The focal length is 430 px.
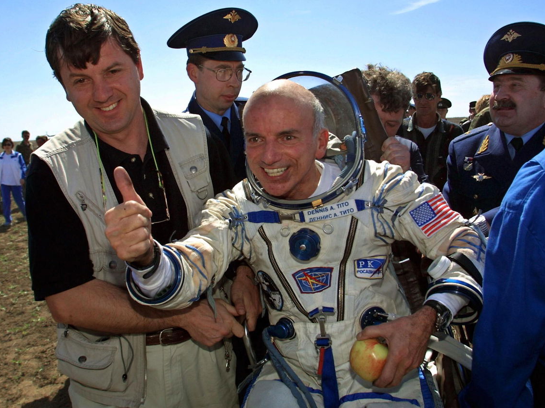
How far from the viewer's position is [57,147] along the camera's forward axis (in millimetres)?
2198

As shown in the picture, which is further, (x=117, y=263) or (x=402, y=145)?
(x=402, y=145)

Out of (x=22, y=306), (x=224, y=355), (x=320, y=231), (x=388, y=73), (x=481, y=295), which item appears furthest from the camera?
(x=22, y=306)

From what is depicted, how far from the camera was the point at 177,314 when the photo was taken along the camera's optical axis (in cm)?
222

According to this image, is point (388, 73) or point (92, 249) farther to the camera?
point (388, 73)

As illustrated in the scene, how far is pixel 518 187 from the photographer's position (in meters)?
1.52

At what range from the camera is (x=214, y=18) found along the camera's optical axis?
3698mm

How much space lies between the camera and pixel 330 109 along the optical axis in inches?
101

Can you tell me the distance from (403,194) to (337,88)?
79 cm

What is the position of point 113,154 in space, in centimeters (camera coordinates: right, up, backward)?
(-87, 27, -236)

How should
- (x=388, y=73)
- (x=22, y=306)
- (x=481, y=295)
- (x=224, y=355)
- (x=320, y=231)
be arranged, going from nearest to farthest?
1. (x=481, y=295)
2. (x=320, y=231)
3. (x=224, y=355)
4. (x=388, y=73)
5. (x=22, y=306)

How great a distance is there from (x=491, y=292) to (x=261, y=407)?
1.11m

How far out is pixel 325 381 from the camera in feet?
6.41

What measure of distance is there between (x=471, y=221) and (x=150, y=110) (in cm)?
186

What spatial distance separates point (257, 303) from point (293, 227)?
21.9 inches

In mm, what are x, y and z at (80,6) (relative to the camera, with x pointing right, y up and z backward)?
(-1007, 1039, -2253)

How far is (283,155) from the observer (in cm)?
214

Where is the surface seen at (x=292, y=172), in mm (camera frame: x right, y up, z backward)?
(104, 159, -2171)

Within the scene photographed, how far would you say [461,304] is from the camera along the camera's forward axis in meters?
1.81

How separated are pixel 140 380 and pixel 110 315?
1.46 feet

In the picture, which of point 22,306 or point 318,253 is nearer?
point 318,253

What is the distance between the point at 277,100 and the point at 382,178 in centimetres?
67

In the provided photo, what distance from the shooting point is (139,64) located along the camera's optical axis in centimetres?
256
